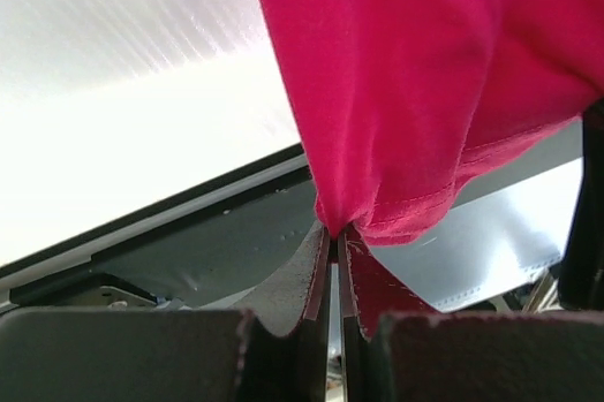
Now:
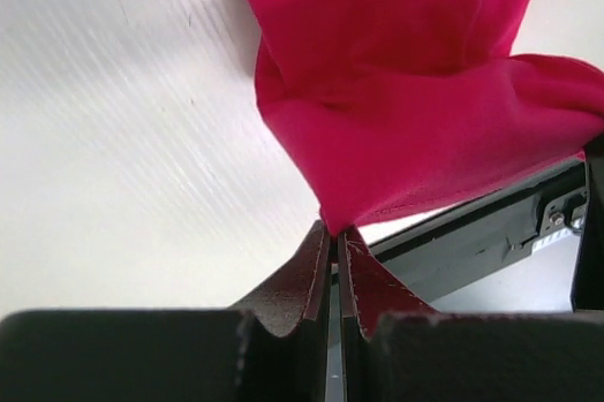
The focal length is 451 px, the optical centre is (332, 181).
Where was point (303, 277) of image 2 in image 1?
on the gripper
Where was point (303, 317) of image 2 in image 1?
on the gripper
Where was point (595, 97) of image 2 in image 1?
moved
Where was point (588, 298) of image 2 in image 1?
moved
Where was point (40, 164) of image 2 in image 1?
out of view
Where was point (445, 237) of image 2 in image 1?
hidden
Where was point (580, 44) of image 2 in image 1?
out of view
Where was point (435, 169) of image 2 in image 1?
moved
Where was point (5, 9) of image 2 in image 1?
out of view
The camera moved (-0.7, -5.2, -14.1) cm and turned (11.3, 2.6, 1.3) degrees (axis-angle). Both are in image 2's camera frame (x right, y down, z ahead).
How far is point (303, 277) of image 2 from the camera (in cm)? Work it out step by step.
In image 1: it moves with the camera, so can't triangulate
Estimated depth ≈ 9.4 cm
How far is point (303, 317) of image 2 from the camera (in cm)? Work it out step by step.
In image 1: it moves with the camera, so can't triangulate
Estimated depth ≈ 7.1 cm
